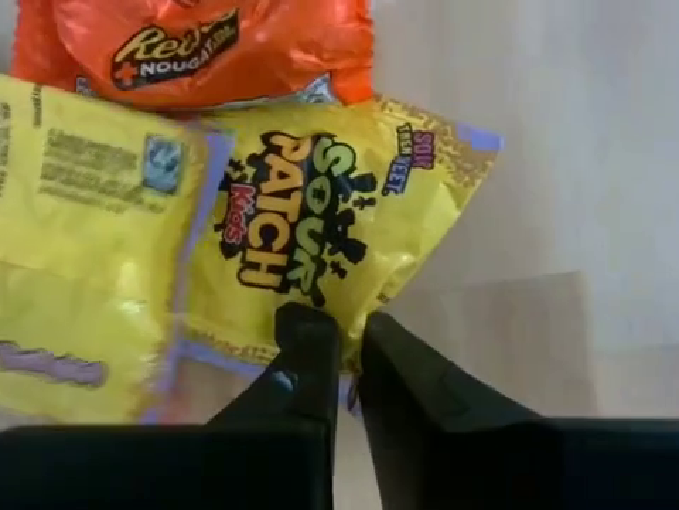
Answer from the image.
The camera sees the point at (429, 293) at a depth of 111mm.
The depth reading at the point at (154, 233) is 101mm.
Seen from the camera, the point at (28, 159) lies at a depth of 99mm.
